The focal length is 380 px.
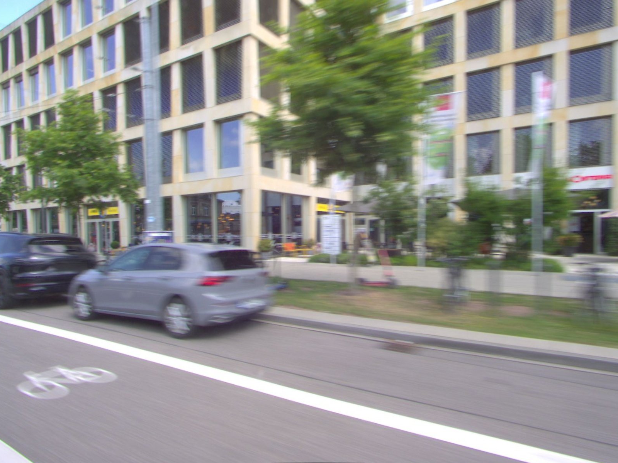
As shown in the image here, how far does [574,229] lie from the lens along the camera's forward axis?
22.6 m

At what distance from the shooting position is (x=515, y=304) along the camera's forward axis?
8.11 m

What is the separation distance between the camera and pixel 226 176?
66.2 feet

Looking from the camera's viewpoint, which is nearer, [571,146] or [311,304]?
[311,304]

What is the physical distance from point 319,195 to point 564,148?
1420 cm

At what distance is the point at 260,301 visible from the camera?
21.1 feet

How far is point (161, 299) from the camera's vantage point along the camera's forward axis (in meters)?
6.08

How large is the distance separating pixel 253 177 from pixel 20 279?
12021 millimetres

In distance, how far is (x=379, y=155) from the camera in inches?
359

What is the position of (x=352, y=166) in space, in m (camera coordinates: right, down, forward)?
(1.07, -1.52, 9.22)

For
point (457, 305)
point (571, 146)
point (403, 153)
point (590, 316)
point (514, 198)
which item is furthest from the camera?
point (571, 146)

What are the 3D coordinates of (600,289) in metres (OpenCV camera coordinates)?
(5.22, 1.01, 6.66)

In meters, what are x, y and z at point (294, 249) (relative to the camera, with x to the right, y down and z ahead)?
(-0.83, 0.95, 21.23)

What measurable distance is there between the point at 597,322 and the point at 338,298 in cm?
488

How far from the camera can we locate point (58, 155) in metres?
15.8

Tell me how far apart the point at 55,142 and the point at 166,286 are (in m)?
12.1

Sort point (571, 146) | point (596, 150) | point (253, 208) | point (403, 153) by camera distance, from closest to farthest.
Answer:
1. point (403, 153)
2. point (253, 208)
3. point (571, 146)
4. point (596, 150)

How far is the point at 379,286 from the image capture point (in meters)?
10.3

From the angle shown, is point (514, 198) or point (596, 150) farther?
point (596, 150)

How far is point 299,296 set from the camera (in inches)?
370

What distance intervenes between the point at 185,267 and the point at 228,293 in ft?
2.62

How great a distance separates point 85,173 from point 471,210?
1595 cm

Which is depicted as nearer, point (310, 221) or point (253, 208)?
point (253, 208)
